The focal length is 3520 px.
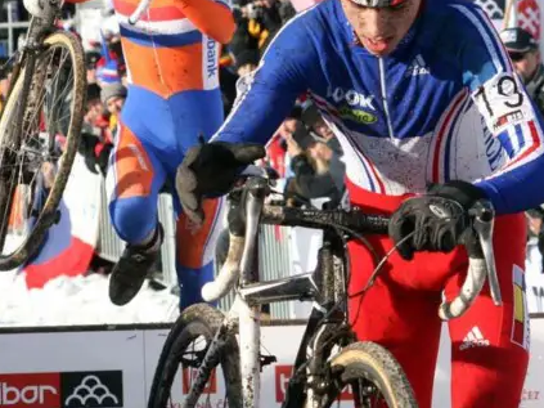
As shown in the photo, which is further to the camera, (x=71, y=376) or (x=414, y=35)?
(x=71, y=376)

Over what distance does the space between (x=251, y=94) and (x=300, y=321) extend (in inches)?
133

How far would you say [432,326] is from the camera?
428 inches

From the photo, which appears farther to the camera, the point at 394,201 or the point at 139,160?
the point at 139,160

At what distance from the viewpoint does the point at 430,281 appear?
34.8ft

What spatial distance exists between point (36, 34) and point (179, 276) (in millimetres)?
1363

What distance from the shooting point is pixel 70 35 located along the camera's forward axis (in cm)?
1655

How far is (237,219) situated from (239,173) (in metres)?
0.46

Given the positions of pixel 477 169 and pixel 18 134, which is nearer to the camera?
pixel 477 169

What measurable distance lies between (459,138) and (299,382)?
151cm

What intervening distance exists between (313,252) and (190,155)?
14.0 metres

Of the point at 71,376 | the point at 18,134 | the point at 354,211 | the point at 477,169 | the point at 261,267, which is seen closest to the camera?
the point at 354,211

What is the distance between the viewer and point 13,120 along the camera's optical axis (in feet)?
54.7

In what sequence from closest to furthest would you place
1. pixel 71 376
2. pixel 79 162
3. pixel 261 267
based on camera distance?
pixel 71 376
pixel 261 267
pixel 79 162

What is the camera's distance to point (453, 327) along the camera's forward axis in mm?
10611

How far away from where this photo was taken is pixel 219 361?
424 inches

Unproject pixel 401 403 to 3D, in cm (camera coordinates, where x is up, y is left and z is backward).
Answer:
(-49, -32, -859)

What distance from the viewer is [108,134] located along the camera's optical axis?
28665 mm

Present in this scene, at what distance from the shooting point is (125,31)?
17.1 meters

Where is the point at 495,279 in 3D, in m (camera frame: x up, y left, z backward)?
(-0.19, -0.56, -8.74)

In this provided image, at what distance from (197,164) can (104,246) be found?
1995 cm

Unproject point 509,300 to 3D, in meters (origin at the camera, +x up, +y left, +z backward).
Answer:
(-0.29, -0.71, -10.56)

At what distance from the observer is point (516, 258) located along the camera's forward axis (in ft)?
35.3
